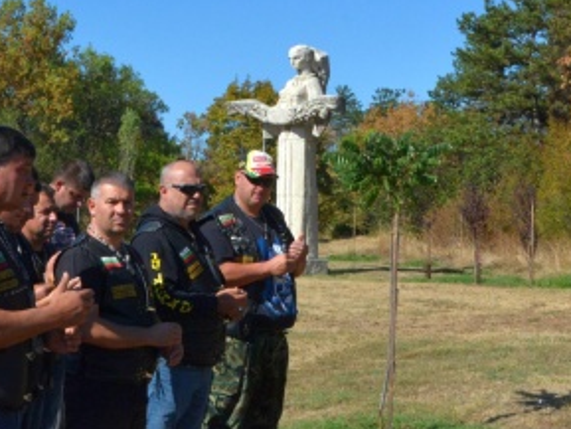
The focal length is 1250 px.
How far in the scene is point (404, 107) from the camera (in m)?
66.1

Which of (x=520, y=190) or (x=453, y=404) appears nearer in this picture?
(x=453, y=404)

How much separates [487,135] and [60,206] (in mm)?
40899

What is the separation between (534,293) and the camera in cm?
2560

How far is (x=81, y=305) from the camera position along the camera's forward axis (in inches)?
188

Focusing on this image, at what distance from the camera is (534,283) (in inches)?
1115

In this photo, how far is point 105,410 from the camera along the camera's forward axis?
18.4 ft

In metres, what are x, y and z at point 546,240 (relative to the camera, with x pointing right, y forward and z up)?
(7.28, 35.05, -0.72)

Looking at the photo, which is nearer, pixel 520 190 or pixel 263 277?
pixel 263 277

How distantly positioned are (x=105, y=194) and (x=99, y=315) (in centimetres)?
61

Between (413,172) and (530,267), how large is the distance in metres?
19.8

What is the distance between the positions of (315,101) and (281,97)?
3.47 ft

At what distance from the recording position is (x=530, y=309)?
72.8 ft

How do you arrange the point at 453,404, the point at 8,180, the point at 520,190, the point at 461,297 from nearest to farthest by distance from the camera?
the point at 8,180
the point at 453,404
the point at 461,297
the point at 520,190

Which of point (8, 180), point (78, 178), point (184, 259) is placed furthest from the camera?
point (78, 178)

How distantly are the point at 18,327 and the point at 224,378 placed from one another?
2.91 m

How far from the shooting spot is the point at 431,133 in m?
47.9

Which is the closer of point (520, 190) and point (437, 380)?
point (437, 380)

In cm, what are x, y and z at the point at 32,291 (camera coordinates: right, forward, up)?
(-102, 501, -31)

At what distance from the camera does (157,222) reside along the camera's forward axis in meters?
6.41

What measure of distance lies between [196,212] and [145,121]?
221 feet

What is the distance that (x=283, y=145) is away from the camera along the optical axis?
28.3m

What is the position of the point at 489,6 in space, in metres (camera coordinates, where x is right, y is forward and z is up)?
(8.74, 53.83, 8.92)
